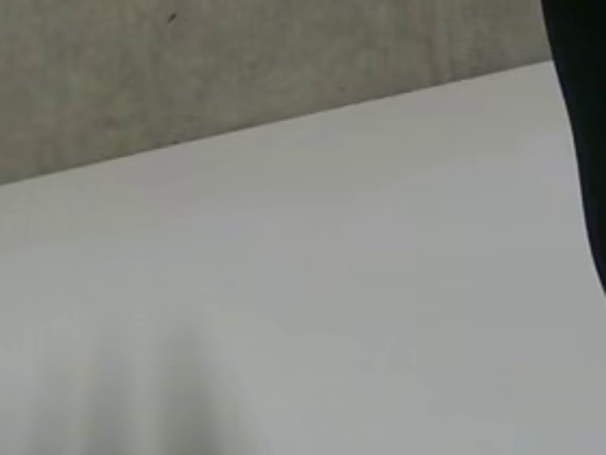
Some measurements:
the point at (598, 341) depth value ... 13 in
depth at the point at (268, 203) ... 21 in
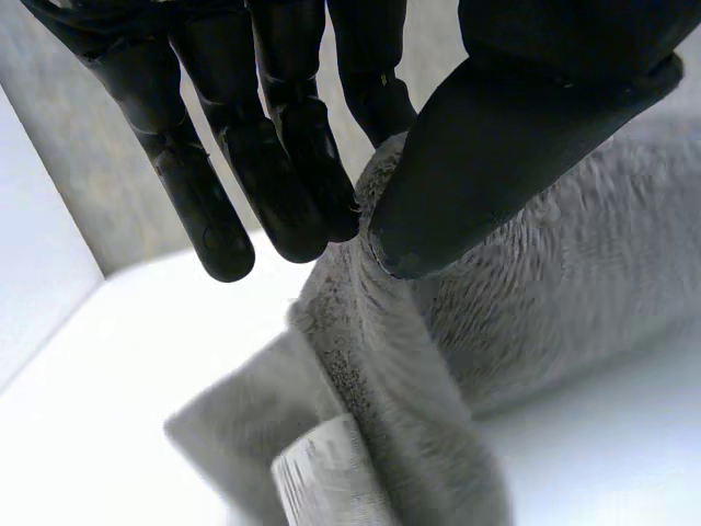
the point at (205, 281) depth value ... 23 in
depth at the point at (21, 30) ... 23 in
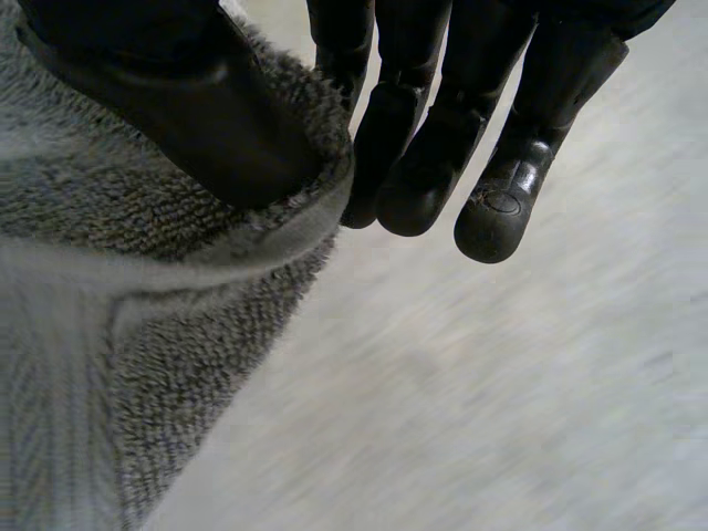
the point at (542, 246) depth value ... 23 in
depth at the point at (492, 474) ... 19 in
